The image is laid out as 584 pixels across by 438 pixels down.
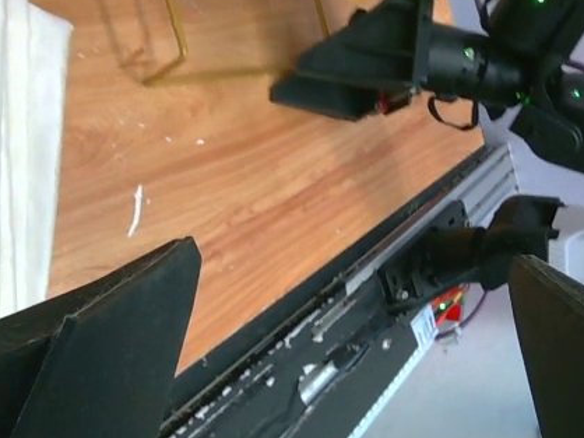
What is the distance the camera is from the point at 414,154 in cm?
61.4

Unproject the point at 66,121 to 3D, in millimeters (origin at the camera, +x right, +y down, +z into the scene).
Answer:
(-131, -58, 331)

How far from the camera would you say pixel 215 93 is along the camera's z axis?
412 millimetres

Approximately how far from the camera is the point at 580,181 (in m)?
0.781

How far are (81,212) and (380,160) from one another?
320 mm

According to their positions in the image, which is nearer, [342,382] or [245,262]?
[245,262]

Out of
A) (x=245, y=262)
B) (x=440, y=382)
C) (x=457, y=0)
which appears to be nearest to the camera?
(x=245, y=262)

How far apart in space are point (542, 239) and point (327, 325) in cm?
21.4

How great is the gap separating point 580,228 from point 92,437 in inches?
19.14

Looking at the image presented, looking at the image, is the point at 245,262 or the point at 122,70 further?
the point at 245,262

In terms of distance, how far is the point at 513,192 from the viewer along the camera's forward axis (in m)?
0.830

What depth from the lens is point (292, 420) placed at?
44.2 centimetres

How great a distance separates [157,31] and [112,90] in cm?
5.8

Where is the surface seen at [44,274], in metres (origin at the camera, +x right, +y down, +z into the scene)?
(-0.131, 0.029, 0.308)

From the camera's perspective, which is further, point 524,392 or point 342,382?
point 524,392

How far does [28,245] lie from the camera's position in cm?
30.1

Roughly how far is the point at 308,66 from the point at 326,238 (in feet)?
0.590

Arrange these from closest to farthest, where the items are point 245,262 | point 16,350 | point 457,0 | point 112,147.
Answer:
point 16,350, point 112,147, point 245,262, point 457,0

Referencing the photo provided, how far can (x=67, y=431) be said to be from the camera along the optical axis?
8.9cm

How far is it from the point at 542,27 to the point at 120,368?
39.0 cm

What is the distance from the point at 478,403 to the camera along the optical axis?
0.675 m

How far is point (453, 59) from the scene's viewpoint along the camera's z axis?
40.3 centimetres

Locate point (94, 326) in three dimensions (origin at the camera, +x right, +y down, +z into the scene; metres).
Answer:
(-0.032, 0.018, 0.096)
